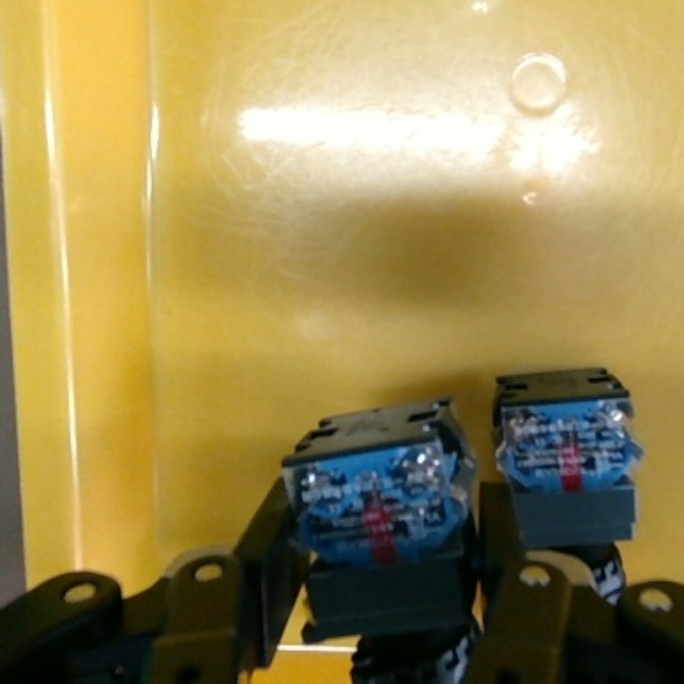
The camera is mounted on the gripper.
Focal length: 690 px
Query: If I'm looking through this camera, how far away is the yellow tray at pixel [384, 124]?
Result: 18.9 centimeters
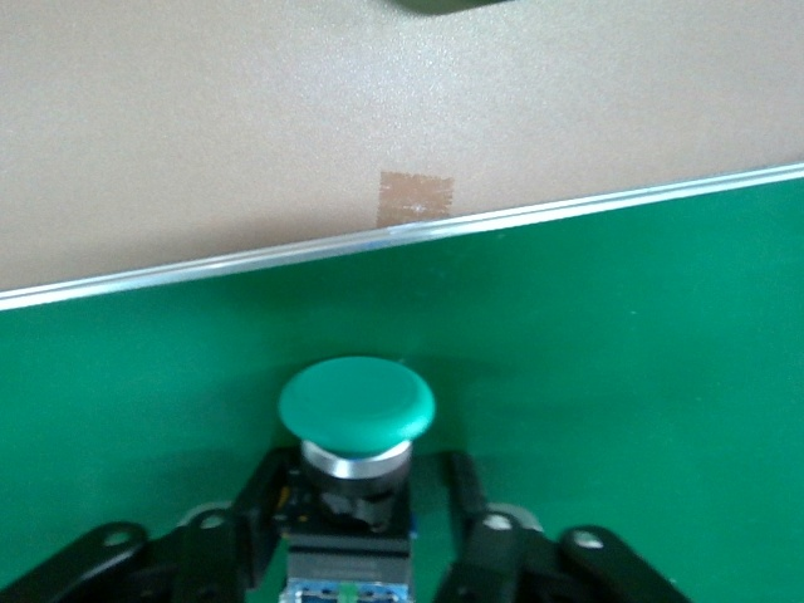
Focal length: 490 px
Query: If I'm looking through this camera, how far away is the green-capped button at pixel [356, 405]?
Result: 12.0 centimeters
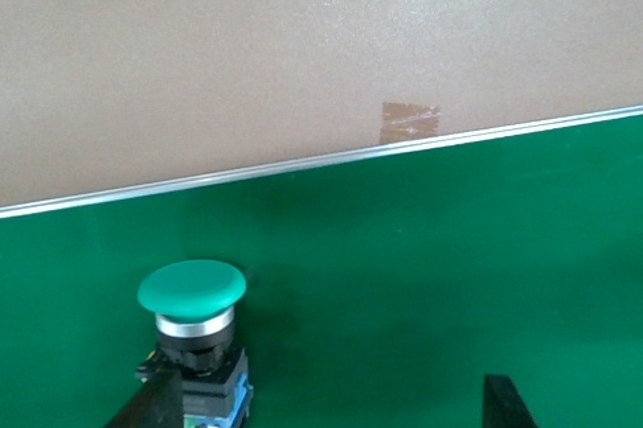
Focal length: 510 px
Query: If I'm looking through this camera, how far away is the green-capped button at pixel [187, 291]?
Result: 19.0 centimeters
